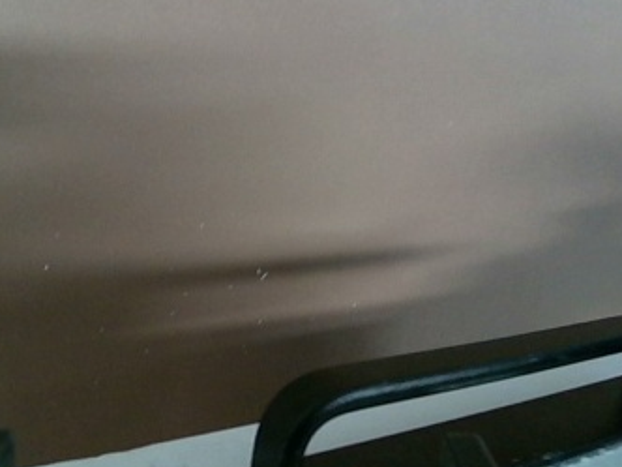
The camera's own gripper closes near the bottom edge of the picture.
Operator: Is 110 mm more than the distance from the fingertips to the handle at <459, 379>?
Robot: Yes
